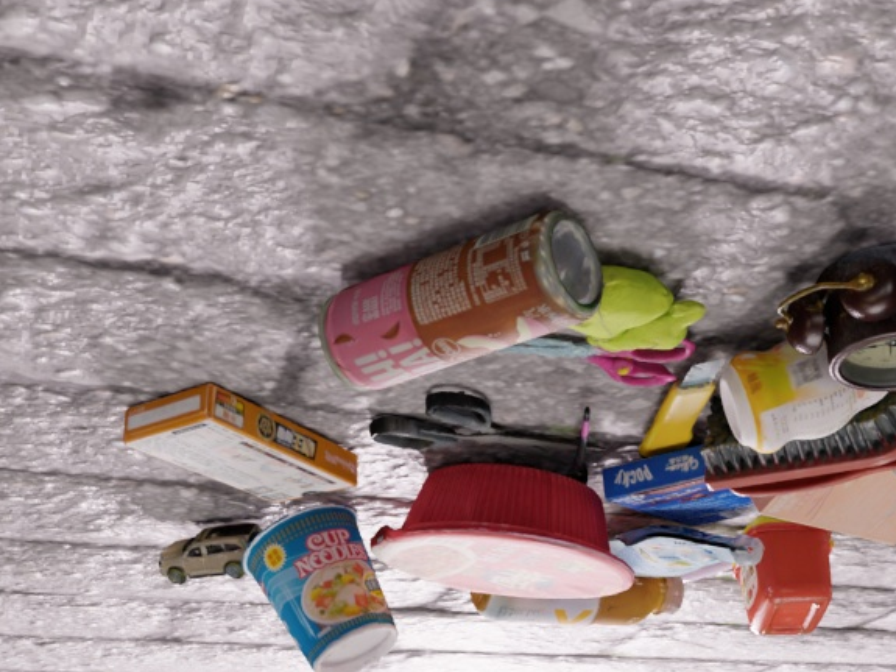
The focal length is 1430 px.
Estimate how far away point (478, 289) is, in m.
0.708
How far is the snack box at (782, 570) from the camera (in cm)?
120.5
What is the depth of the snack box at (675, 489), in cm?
105.3
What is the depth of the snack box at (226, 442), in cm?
95.5
